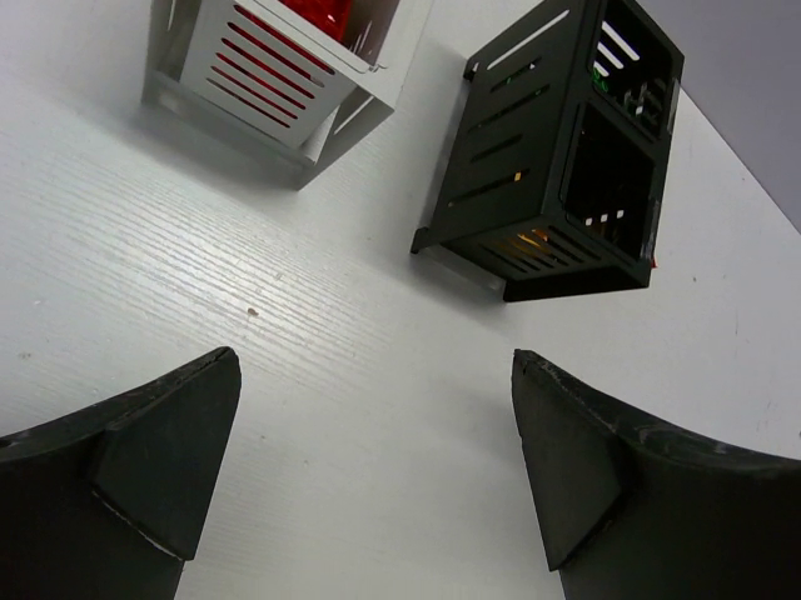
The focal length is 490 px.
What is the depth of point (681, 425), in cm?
54.8
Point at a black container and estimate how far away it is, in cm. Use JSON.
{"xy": [548, 203], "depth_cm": 27.2}
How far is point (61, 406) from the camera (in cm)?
25.8
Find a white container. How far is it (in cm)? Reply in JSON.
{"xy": [254, 69], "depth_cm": 24.3}
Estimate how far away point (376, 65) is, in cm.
21.9
